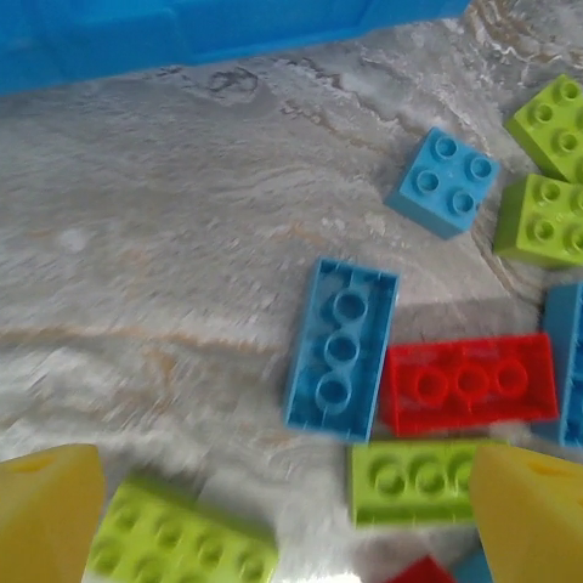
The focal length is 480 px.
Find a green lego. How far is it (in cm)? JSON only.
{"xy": [547, 221], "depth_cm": 18.5}
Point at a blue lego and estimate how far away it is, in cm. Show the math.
Pixel: (350, 304)
Opposite edges: (324, 431), (357, 267)
Apparent span = √((357 − 324)² + (431 − 267)²) = 167 px
Actual span ≈ 6.2 cm
Distance from the camera = focal length × actual span ÷ apparent span = 480 × 6.2 ÷ 167 = 17.8 cm
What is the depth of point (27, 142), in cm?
19.3
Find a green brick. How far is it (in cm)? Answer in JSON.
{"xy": [562, 132], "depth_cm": 19.9}
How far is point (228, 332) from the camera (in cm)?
19.4
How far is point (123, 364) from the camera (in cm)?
19.0
